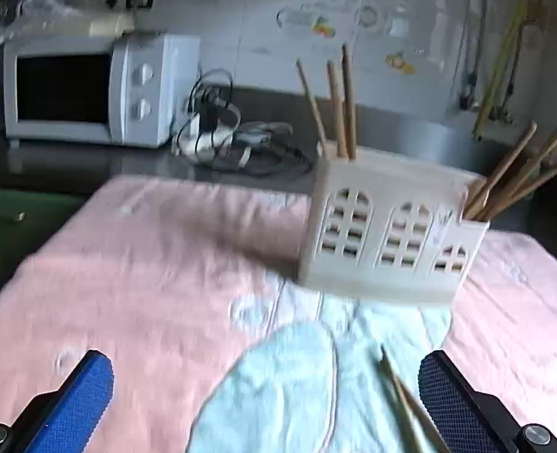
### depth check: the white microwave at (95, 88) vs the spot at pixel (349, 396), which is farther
the white microwave at (95, 88)

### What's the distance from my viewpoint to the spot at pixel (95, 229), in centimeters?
around 43.4 cm

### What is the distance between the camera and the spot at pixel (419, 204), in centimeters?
around 34.4 cm

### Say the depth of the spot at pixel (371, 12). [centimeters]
around 95.7 cm

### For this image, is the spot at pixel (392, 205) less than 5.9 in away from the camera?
nope

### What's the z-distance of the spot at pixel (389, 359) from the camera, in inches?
around 12.5 in

